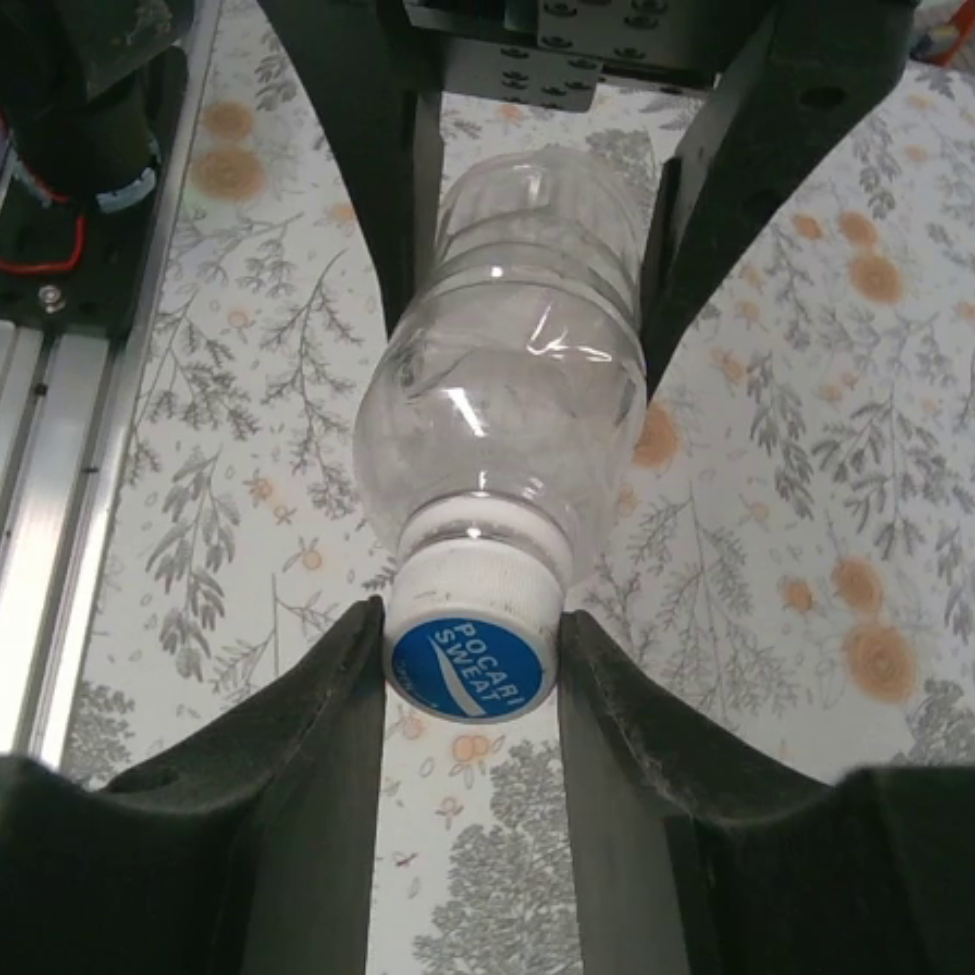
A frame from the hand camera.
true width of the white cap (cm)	2.8
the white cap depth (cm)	13.5
